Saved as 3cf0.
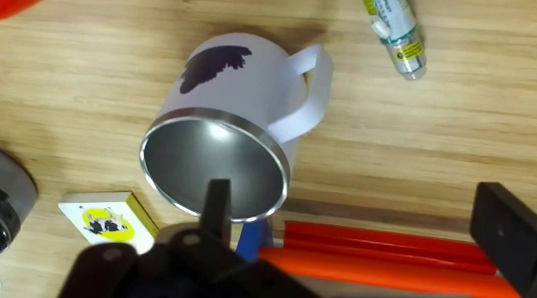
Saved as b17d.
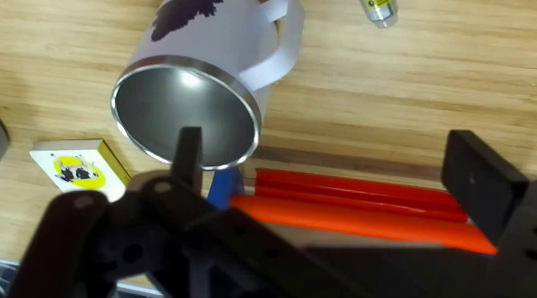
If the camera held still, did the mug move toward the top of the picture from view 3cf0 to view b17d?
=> yes
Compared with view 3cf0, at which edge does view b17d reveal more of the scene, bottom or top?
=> bottom
